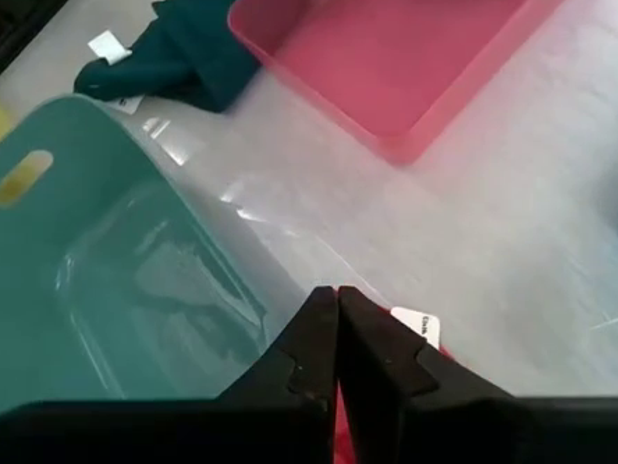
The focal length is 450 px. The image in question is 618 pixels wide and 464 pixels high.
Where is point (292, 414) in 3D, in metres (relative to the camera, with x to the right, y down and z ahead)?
(-0.001, 0.014, 0.035)

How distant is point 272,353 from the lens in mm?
72

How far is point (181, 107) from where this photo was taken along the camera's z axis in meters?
0.437

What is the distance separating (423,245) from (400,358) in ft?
0.892

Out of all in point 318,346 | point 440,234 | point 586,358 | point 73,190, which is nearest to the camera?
point 318,346

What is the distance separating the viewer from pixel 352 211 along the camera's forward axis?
0.356m

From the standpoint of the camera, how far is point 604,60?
329mm

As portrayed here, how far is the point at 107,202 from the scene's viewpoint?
1.333 feet

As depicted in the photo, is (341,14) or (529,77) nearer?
(529,77)

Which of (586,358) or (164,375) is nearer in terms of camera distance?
(586,358)

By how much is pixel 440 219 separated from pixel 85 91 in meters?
0.357

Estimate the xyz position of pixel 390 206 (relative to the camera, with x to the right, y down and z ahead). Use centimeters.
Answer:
(6.2, -1.9, 34.8)

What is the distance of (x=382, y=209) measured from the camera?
35.0cm

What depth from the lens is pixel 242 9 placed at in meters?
0.361

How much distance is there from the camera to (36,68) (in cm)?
52.0

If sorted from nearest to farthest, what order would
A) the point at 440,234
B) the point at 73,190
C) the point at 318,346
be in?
1. the point at 318,346
2. the point at 440,234
3. the point at 73,190

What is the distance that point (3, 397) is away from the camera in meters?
0.297

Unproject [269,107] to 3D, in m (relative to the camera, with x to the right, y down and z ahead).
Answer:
(-0.036, -0.112, 0.406)

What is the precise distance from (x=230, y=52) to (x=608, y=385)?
0.377m

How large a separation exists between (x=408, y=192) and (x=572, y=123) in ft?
0.407

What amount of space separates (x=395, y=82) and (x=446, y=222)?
0.125m

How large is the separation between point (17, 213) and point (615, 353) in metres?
0.442

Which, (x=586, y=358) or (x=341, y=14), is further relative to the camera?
(x=341, y=14)
